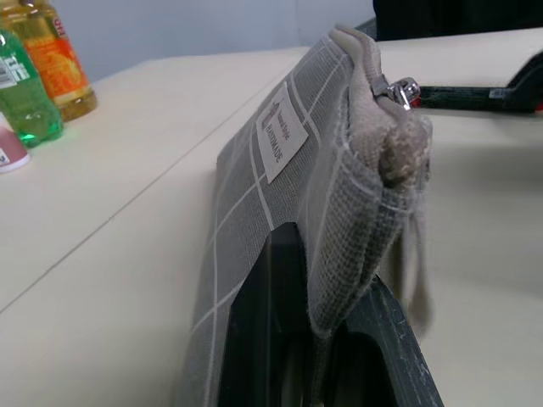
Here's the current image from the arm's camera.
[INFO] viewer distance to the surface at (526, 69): 25.1 cm.
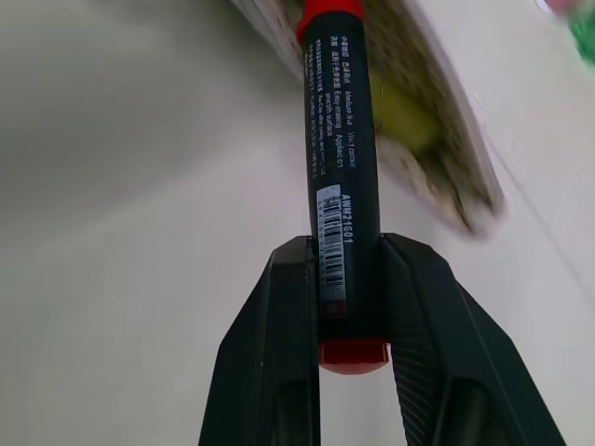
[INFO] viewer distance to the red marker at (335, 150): 9.9 cm.
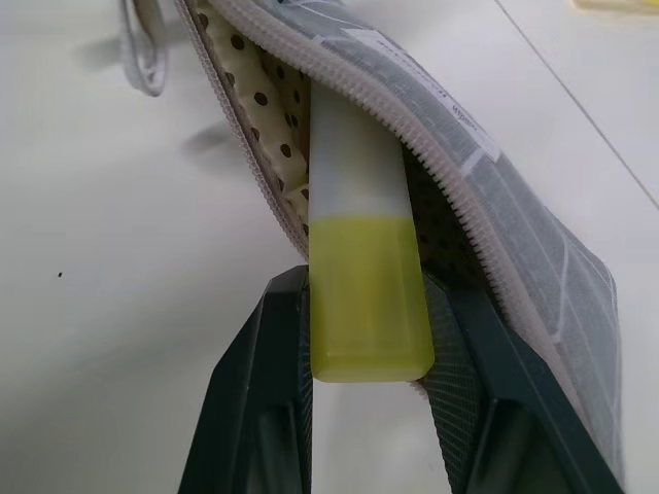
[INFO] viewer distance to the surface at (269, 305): 7.5 cm.
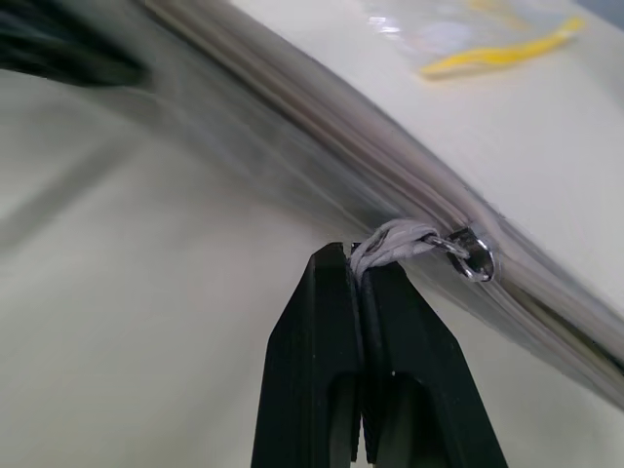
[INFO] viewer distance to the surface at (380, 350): 6.2 cm.
